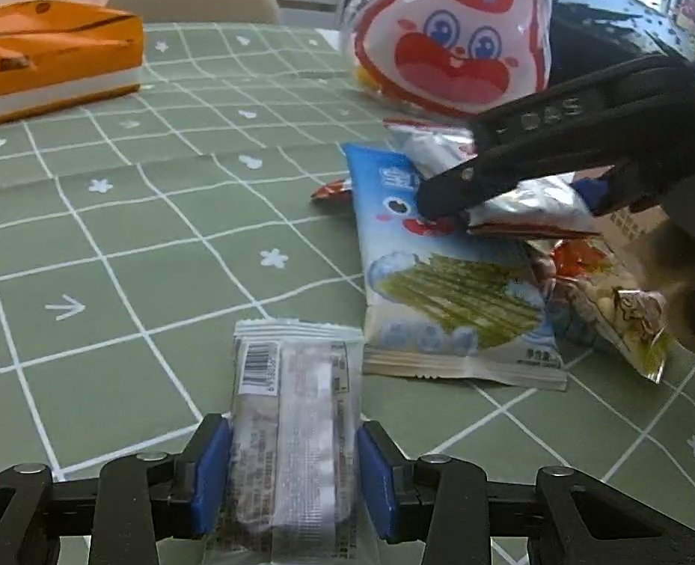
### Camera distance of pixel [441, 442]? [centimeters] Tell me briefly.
It's 18.6 cm away.

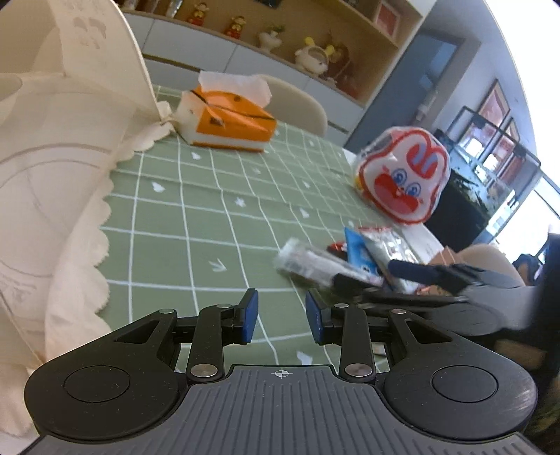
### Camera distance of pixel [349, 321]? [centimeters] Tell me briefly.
It's 8.8 cm away.

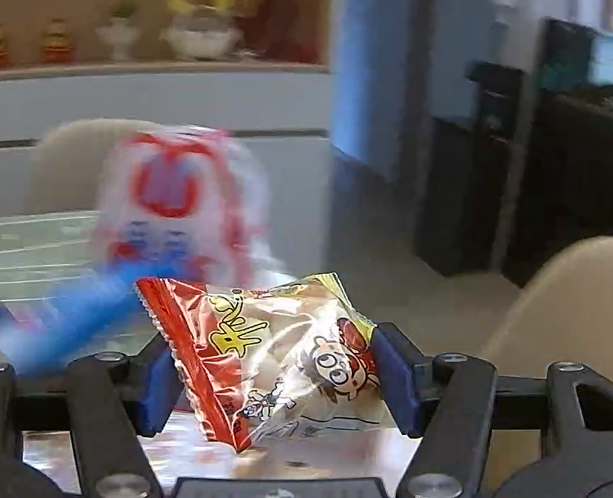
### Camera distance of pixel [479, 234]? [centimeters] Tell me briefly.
It's 243.3 cm away.

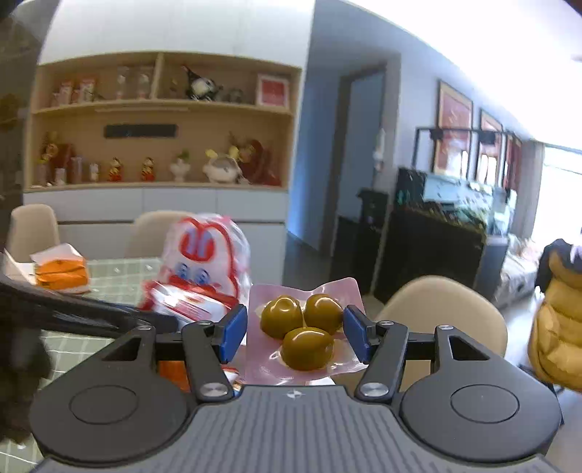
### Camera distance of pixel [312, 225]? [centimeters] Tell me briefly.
It's 339.9 cm away.

